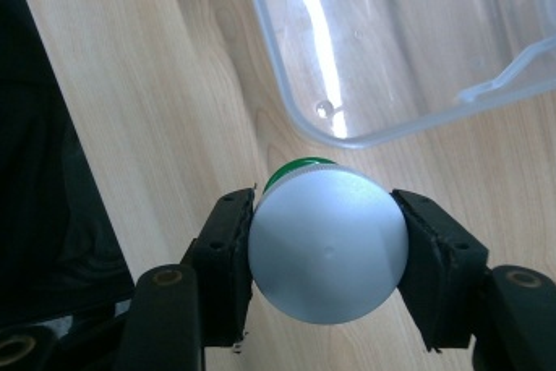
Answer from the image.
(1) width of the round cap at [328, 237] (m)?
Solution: 0.039 m or so.
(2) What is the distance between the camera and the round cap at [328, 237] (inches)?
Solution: 3.3 in from the camera.
